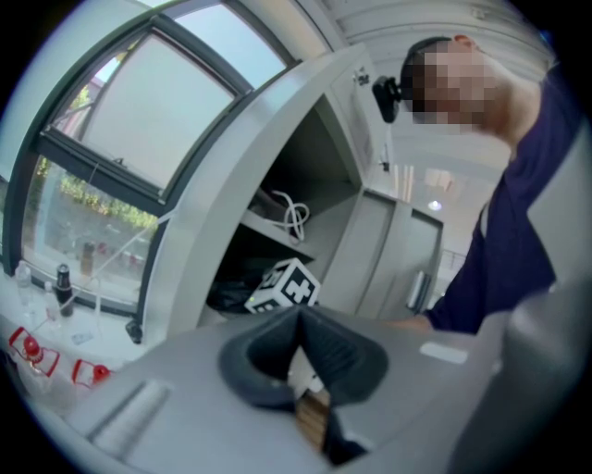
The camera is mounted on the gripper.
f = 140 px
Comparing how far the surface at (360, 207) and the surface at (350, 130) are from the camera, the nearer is the surface at (350, 130).
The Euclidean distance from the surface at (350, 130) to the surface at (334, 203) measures 19.6 cm.
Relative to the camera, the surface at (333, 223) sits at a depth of 36.8 cm.
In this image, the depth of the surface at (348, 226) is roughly 31.9 cm.
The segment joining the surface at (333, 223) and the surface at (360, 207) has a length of 8.1 cm.
